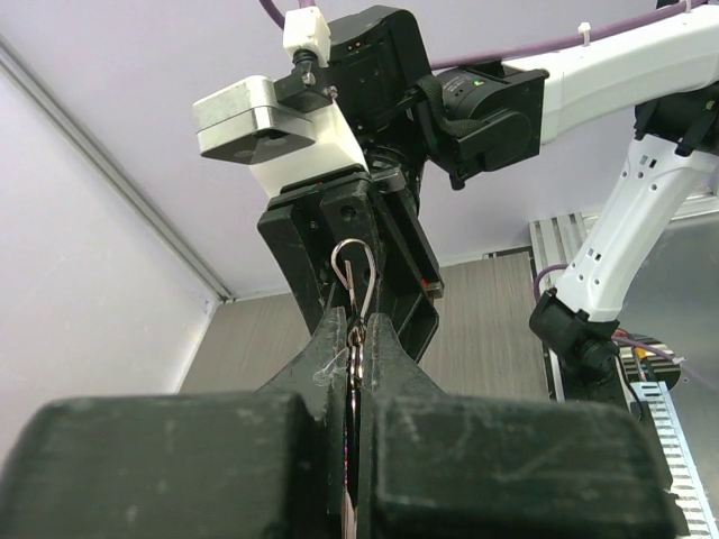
Question: From this vantage point, how far off is point (180, 184)? Answer in a sentence.
Answer: I'd estimate 866 millimeters.

Question: Does point (39, 49) appear deeper in the image than point (287, 88)? (Y/N)
Answer: Y.

Question: What's the z-distance of point (312, 304) from the camera? Tell me briefly.
Answer: Close to 228 millimeters.

Question: What is the Euclidean distance between point (651, 240) and point (180, 184)? Answer in a sentence.
Answer: That's roughly 789 millimeters.

Question: Which one is more in the foreground, point (651, 240) or point (3, 418)? Answer in a sentence.
Answer: Point (651, 240) is nearer.

